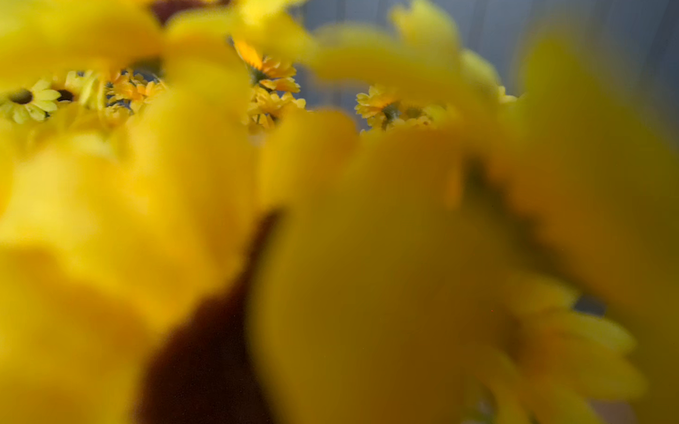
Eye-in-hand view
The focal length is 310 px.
Depth comparison of the point at <628, 10> and the point at <297, 420>: the farther is the point at <628, 10>.
Seen from the camera, of the point at <580, 9> and the point at <342, 392> the further one is the point at <580, 9>.
The camera sees the point at <651, 95> at a depth of 354 mm.
The distance from the camera to the point at <356, 420> comes out to 61 mm.
